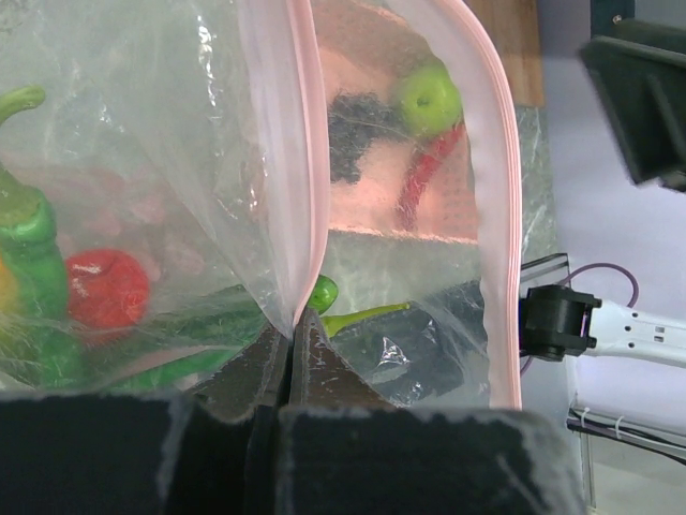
Between the surface at 653,293 and the surface at 506,270, which is further from where the shot was taken? Answer in a sentence.
I'd go with the surface at 653,293.
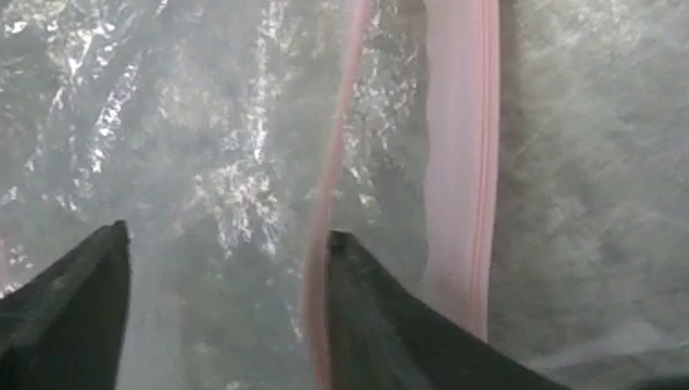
Between the surface at 72,180 and the surface at 592,253, which is further from where the shot was taken? Answer in a sentence.
I'd go with the surface at 72,180.
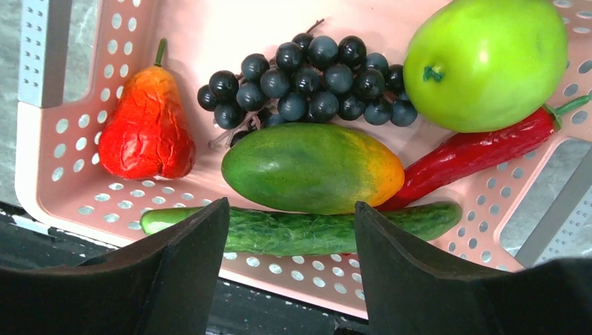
Between the surface at 571,70 and the surface at 335,312, which is further from where the shot was taken? Answer in a sentence.
I'd go with the surface at 335,312.
